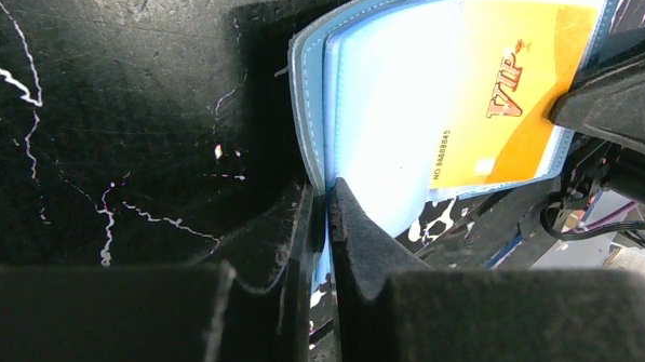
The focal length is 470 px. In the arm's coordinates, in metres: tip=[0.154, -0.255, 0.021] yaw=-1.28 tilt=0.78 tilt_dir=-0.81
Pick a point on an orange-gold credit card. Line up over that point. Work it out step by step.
Orange-gold credit card: at (524, 41)
Where the gripper would land: (302, 173)
Gap right in the picture ≈ 0.080 m
Gap up in the picture ≈ 0.034 m
Picture right, in the arm's axes = (cos(yaw), sin(yaw)) = (cos(-1.28), sin(-1.28)) = (0.287, -0.958)
Picture up, in the arm's axes = (-sin(yaw), cos(yaw)) = (0.958, 0.287)
Move = gap right × picture right + gap up × picture up = 0.080 × (0.287, -0.958) + 0.034 × (0.958, 0.287) = (0.056, -0.067) m
Target = tip + move = (0.154, -0.255) + (0.056, -0.067) = (0.210, -0.322) m
Length of the move = √(0.056² + (-0.067)²) = 0.087 m
Already lined up (within 0.02 m)? 0.087 ≥ 0.02, so no
